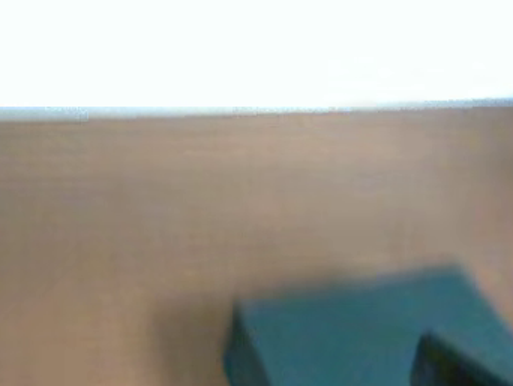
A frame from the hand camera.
Should the TCP slide left or right to align with the container at column 363, row 350?
right
What is the forward (approach-axis) distance from the jaw tips to the container at column 363, row 350?
about 7 inches
